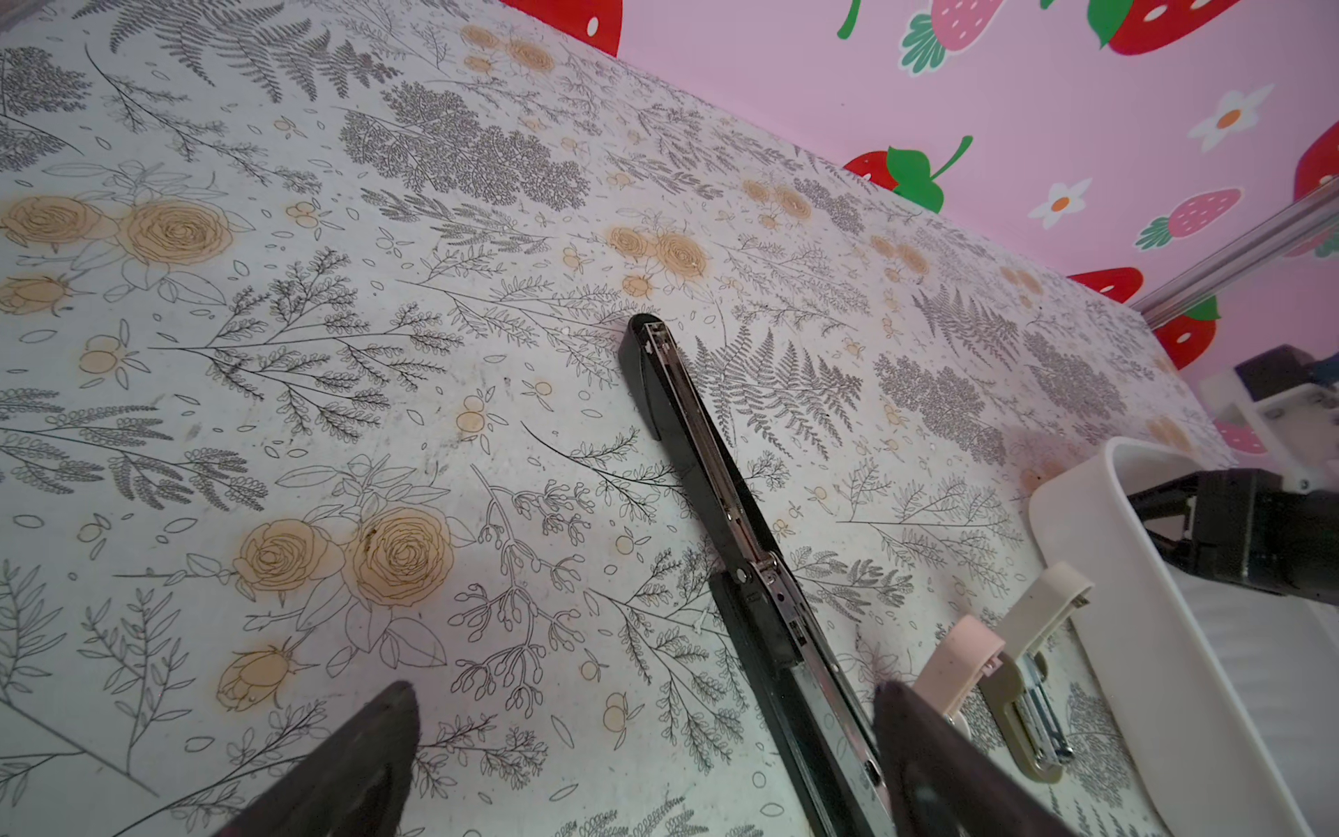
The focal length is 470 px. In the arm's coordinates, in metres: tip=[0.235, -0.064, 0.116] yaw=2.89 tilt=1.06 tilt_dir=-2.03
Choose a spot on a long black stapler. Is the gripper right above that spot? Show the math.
Long black stapler: at (724, 492)
Going straight down, the gripper lands at: (545, 731)
Offset right in the image ≈ 0.074 m
Offset up in the image ≈ 0.095 m
Image right, in the arm's axes = (cos(yaw), sin(yaw)) = (cos(2.89), sin(2.89)) = (-0.969, 0.249)
Image up, in the arm's axes = (-sin(yaw), cos(yaw)) = (-0.249, -0.969)
Move = offset right × image right + offset up × image up = 0.074 × (-0.969, 0.249) + 0.095 × (-0.249, -0.969) = (-0.095, -0.074) m
New position = tip + move = (0.235, -0.064) + (-0.095, -0.074) = (0.140, -0.138) m
Distance to move = √((-0.095)² + (-0.074)²) = 0.120 m
Lined up (within 0.02 m)? 0.120 ≥ 0.02, so no
